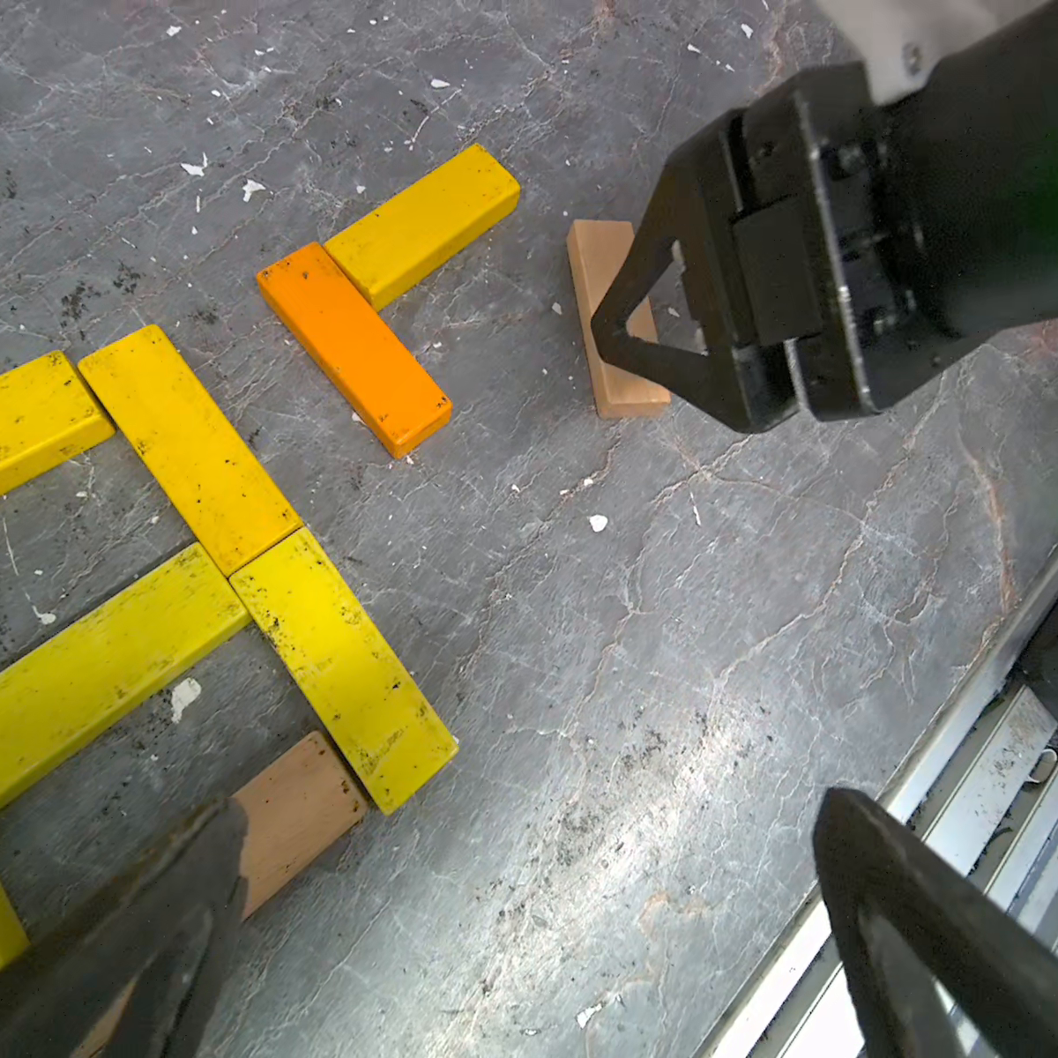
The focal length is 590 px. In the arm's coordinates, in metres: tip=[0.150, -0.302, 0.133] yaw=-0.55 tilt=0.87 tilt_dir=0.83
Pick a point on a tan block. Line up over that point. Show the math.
Tan block: at (297, 812)
Going straight down, the gripper lands at: (457, 797)
Offset right in the image ≈ -0.050 m
Offset up in the image ≈ -0.003 m
Image right, in the arm's axes = (cos(yaw), sin(yaw)) = (cos(-0.55), sin(-0.55)) = (0.853, -0.523)
Image up, in the arm's axes = (-sin(yaw), cos(yaw)) = (0.523, 0.853)
Move = offset right * image right + offset up * image up = -0.050 * (0.853, -0.523) + (-0.003) * (0.523, 0.853) = (-0.044, 0.024) m
New position = tip + move = (0.150, -0.302) + (-0.044, 0.024) = (0.106, -0.278) m
Distance to move = sqrt((-0.044)^2 + 0.024^2) = 0.050 m
Lined up before moving (within 0.02 m)? 0.050 >= 0.02, so no
